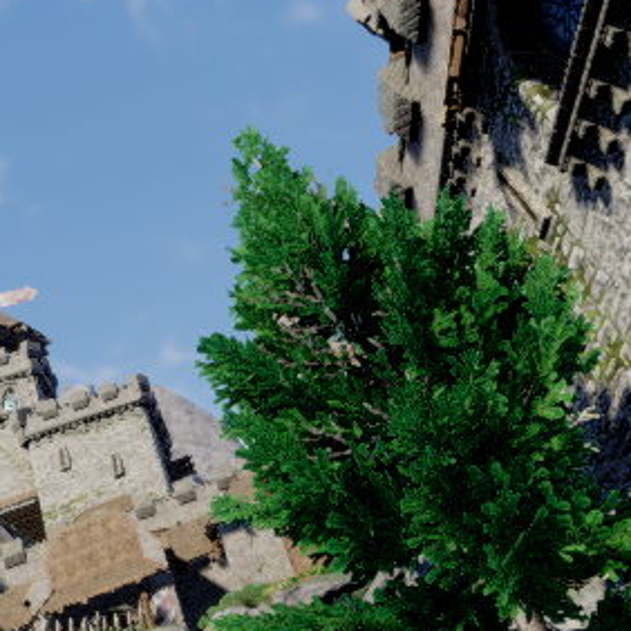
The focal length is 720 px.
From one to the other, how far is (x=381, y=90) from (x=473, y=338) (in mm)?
18457

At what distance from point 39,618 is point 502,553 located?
37442mm

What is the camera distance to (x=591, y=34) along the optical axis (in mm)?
12663

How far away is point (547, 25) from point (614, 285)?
6028 millimetres

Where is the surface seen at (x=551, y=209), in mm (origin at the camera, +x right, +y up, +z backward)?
(5537, 2419, -16158)

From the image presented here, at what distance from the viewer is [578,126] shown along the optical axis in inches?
540

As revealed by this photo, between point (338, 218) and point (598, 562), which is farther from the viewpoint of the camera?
point (338, 218)

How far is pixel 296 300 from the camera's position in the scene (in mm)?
5203

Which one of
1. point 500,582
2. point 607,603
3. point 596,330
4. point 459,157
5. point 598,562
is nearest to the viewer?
point 500,582

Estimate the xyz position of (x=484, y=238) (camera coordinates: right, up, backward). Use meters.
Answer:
(1.14, 0.50, -4.66)

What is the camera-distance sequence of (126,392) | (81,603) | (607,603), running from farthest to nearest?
(126,392)
(81,603)
(607,603)

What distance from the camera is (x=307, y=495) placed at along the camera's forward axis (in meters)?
3.85

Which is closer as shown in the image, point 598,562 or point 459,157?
point 598,562

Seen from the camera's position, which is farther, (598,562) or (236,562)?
(236,562)

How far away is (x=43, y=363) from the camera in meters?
77.1

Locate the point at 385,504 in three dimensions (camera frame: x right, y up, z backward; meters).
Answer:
(0.44, -1.13, -4.13)

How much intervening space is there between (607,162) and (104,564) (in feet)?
107

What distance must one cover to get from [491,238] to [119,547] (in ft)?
122

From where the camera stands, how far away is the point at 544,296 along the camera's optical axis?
167 inches

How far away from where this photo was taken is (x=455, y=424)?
10.5 ft

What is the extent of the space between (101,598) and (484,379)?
1479 inches

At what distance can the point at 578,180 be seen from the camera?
1488cm

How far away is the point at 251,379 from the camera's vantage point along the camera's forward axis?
4.90m
